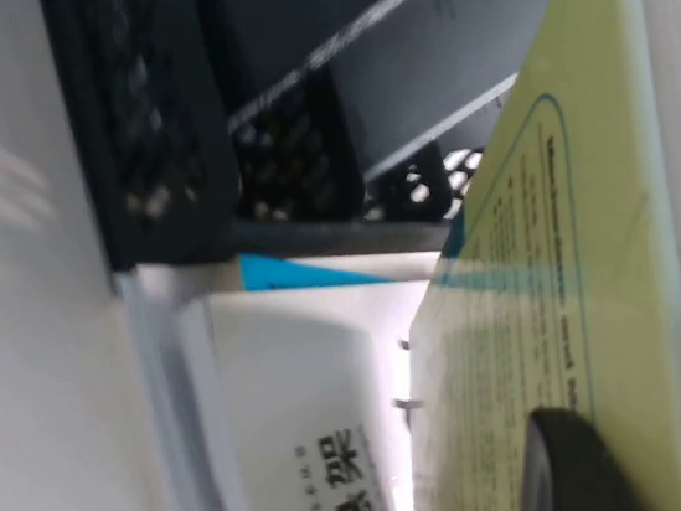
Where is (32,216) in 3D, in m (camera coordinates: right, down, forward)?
(-0.150, -0.019, 0.371)

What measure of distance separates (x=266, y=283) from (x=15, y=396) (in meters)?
0.120

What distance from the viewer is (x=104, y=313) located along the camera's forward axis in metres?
0.377

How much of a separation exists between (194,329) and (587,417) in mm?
225

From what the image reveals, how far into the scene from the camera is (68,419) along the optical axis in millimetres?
345

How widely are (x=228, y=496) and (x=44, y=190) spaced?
0.186 meters

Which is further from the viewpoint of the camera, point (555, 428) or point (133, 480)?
point (133, 480)

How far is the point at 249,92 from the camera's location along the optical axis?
0.337 metres

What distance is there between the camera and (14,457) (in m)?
0.323

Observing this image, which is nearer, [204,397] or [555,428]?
[555,428]

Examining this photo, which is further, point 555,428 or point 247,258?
point 247,258

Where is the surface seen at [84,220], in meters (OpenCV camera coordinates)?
(-0.131, -0.018, 0.389)

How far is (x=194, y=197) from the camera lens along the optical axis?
339 millimetres

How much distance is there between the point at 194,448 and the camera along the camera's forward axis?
31.2 cm

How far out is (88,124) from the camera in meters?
0.385

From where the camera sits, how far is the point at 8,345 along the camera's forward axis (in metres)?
0.340

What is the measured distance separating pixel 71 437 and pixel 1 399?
0.114 feet
